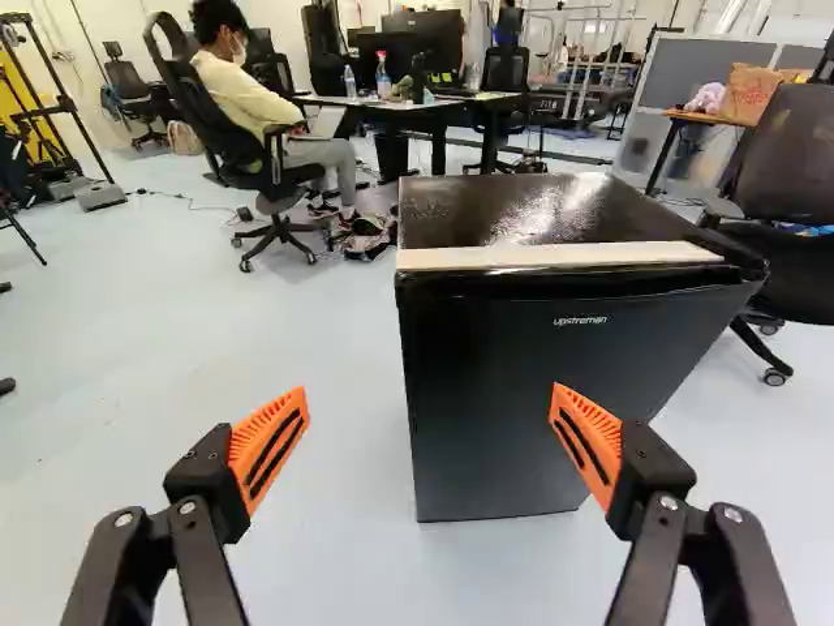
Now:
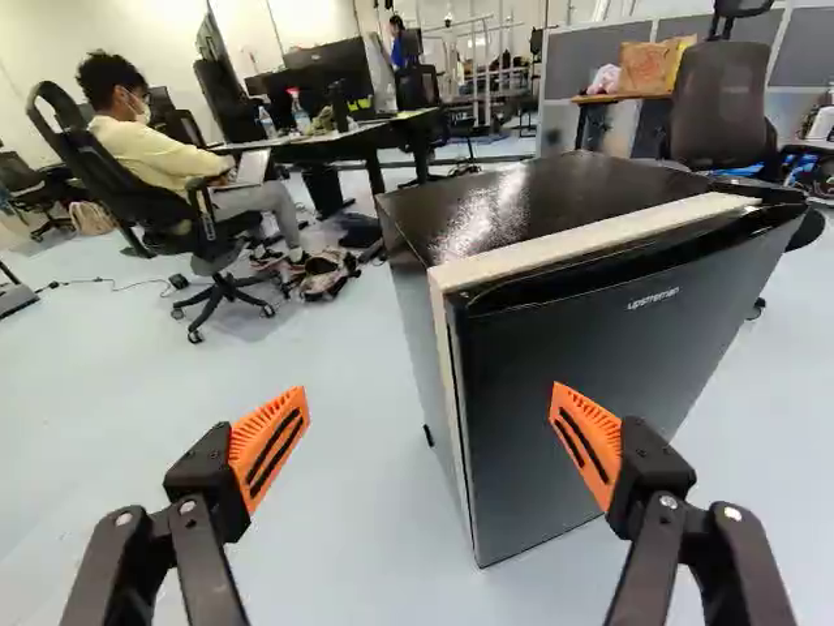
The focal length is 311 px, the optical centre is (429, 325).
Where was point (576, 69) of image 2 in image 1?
[678, 81]
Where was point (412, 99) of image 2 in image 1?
[497, 81]
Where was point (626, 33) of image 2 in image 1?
[745, 52]
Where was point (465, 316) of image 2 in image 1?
[405, 296]
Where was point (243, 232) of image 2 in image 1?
[306, 182]
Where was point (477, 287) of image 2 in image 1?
[419, 273]
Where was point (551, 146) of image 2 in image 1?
[635, 157]
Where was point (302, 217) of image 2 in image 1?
[364, 178]
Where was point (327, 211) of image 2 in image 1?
[389, 177]
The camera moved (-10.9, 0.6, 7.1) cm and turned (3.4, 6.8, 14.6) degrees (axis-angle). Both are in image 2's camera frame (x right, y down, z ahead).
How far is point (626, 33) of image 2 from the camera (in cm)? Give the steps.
Same point in image 1: (745, 52)
Lens distortion: too large to triangulate
Depth by eye ≈ 247.1 cm
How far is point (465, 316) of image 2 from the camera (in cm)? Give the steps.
Same point in image 1: (405, 296)
Lens distortion: small
Without the rotation = (405, 296) rotated by (-3.4, -6.8, -14.6) degrees = (364, 326)
Disparity in x = 364 - 465 = -101 px
Pixels from centre = 364 - 429 = -65 px
Depth = (focal length · move right - pixels from centre · move ahead) / disparity = (311 · (-10.9) - (-65) · 7.1) / (-101) = (-3389.9 - (-461.5)) / (-101) = -2928.4 / (-101) = 29.0 cm
